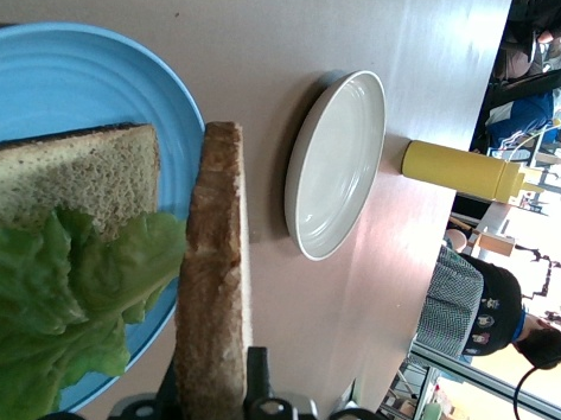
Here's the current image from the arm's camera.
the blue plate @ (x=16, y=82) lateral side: left
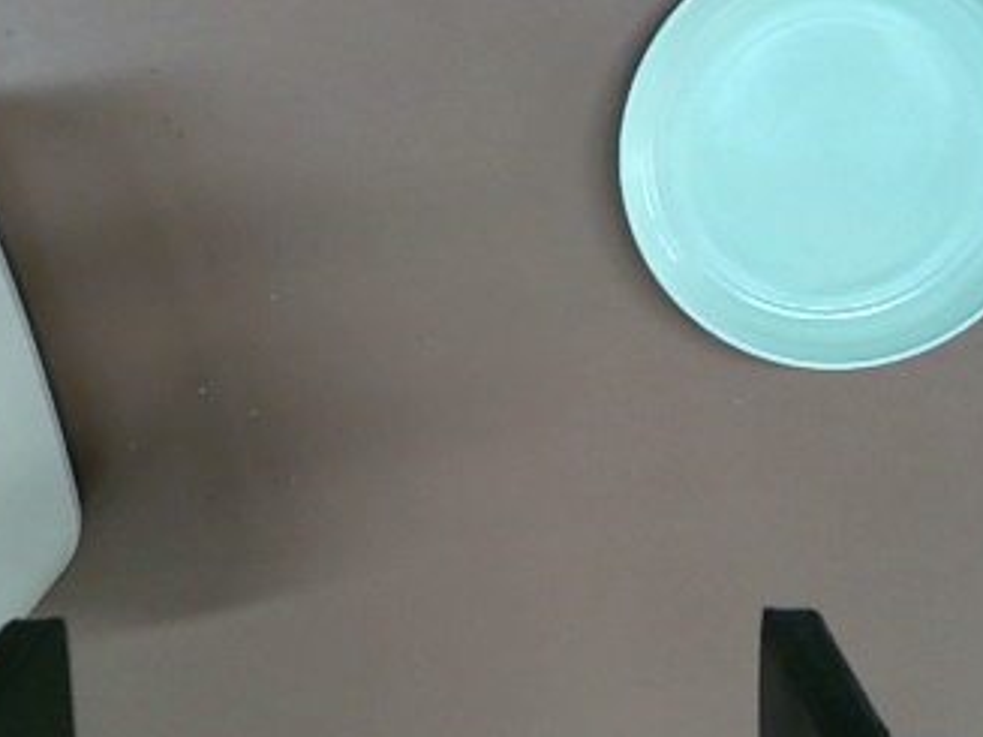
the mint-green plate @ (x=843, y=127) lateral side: right
